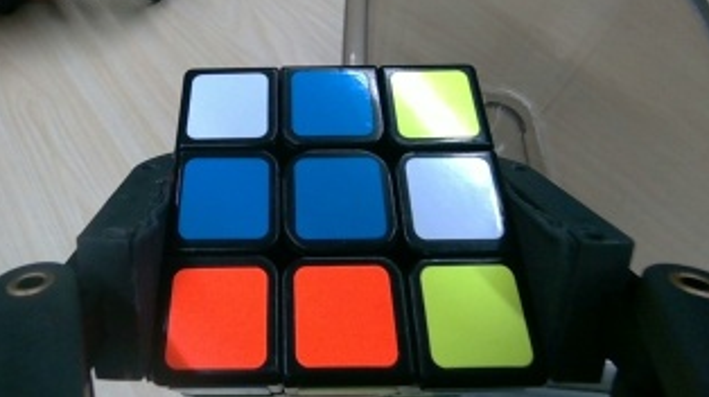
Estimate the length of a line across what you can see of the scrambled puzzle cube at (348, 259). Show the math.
True size ≈ 5.9 cm
Edges: (348, 68), (348, 391)
Apparent size = 391 - 68 = 323 px
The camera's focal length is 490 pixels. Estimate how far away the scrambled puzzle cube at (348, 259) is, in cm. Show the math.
Distance = focal length · true size / apparent size = 490 · 5.9 / 323 = 9.0 cm
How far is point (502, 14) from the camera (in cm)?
31.7
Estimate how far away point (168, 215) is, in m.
0.082
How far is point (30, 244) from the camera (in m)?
0.308
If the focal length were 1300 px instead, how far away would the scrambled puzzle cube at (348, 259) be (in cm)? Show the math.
Distance = focal length · true size / apparent size = 1300 · 5.9 / 323 = 23.7 cm
